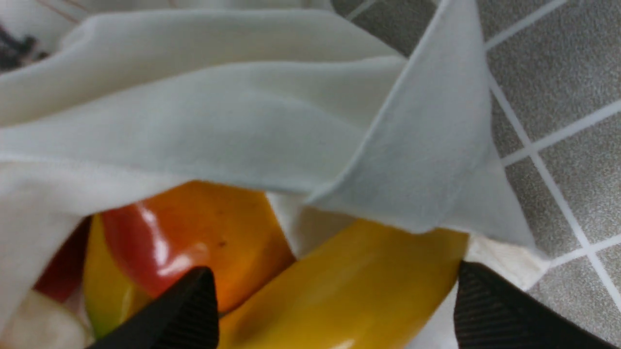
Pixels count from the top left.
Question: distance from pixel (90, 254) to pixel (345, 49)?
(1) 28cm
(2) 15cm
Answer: 2

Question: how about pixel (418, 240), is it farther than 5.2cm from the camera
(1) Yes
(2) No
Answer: 1

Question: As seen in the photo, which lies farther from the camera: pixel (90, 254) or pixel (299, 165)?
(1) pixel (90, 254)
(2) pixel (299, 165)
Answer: 1

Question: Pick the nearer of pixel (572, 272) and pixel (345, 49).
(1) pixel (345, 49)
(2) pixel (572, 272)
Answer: 1

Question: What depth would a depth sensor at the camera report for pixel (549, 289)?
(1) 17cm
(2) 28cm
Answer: 1

